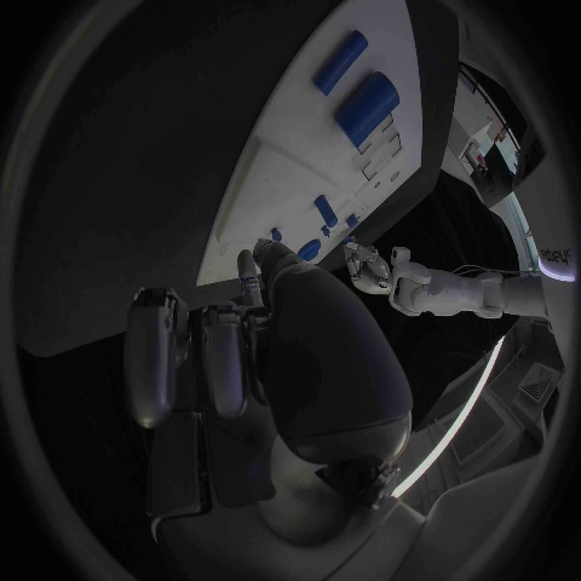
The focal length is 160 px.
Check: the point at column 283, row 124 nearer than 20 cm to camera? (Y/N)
Y

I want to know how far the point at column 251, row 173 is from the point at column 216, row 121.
49 mm

